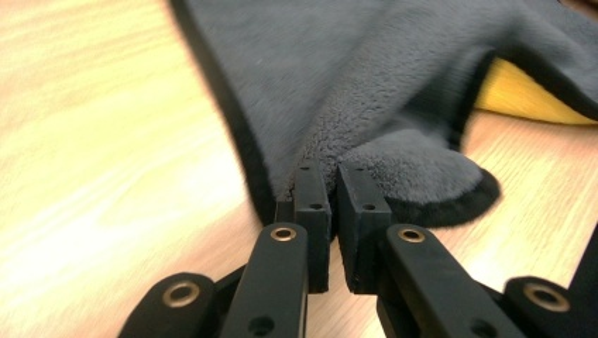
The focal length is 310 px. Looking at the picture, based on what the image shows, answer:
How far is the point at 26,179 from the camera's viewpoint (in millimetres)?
108

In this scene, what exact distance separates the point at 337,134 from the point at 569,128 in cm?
18.6

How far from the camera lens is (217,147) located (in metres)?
0.134

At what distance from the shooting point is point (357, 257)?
2.94 inches

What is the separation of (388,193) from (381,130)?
33mm

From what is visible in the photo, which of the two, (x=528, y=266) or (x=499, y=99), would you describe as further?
(x=499, y=99)

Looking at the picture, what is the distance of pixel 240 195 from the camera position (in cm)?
12.0

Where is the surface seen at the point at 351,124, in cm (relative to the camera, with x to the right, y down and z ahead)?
(2.1, -1.7, 11.8)

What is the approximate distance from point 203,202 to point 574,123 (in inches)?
8.70

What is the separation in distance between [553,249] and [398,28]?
0.128m

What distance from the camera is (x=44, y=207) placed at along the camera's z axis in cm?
10.5

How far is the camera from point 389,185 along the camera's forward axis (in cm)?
10.6

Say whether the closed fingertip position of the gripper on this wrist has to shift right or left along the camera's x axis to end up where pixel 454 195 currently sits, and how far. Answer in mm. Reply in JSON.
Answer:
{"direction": "right", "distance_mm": 46}

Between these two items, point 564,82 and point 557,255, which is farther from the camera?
point 564,82

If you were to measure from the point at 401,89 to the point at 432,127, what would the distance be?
32 millimetres

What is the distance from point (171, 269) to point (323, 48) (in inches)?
5.50

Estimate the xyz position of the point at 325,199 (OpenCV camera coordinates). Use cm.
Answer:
(0.7, 0.8, 8.0)

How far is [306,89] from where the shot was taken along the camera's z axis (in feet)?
0.505

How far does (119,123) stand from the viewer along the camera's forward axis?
0.129m

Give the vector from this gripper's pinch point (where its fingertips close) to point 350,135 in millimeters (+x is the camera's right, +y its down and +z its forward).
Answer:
(9, -19, 4)

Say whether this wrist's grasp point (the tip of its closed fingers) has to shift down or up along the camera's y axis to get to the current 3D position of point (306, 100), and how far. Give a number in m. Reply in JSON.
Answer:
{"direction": "up", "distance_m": 0.039}

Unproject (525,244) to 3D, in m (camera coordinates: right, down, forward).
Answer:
(0.107, 0.036, 0.143)

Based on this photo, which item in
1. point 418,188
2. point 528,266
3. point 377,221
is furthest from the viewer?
point 528,266

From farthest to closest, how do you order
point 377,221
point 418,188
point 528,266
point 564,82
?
1. point 564,82
2. point 528,266
3. point 418,188
4. point 377,221

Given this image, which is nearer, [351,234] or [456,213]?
[351,234]

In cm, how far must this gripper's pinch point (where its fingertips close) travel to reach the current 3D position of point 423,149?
4.3

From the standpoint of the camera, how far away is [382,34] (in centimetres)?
14.1
